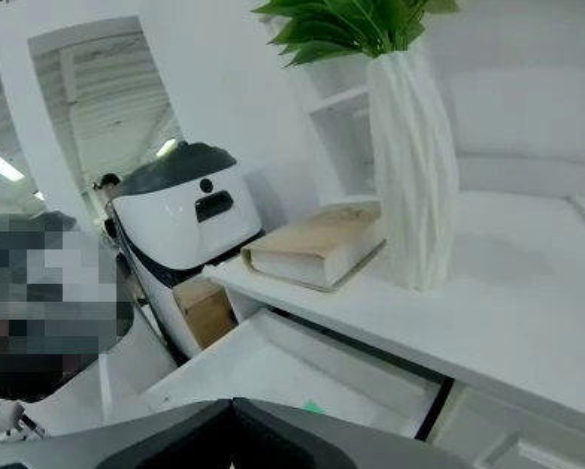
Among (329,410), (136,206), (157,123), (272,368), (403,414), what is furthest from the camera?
(157,123)

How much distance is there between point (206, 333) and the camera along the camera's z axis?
0.488 m

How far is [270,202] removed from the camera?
3.727 feet

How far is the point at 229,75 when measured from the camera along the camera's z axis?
0.962m

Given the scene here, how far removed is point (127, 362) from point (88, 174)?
4.384 meters

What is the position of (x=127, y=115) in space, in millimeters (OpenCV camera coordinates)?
(-2361, -1971, 2804)

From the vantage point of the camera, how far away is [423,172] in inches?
7.07

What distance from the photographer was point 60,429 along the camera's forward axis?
293mm

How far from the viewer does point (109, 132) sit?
287.5cm

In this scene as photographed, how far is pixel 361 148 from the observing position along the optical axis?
73.3cm

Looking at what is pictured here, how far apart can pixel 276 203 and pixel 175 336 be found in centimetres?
79.3

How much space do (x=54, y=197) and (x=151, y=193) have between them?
34.68 inches

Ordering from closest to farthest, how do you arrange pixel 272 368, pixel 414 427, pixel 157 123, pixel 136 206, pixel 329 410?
pixel 414 427 → pixel 329 410 → pixel 272 368 → pixel 136 206 → pixel 157 123

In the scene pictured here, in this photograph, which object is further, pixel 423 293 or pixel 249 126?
pixel 249 126

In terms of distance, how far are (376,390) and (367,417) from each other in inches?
1.65

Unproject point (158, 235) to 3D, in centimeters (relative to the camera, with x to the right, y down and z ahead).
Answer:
(-45.0, -1.3, 68.8)

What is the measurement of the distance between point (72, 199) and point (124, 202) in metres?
0.690

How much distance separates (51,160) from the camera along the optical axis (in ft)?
2.774

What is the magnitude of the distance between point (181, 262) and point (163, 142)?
4.361m

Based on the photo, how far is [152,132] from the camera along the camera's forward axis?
375.4 cm

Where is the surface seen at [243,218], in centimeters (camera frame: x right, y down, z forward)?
(-18.9, -6.6, 89.2)

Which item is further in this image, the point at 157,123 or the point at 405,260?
the point at 157,123

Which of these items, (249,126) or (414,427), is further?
(249,126)
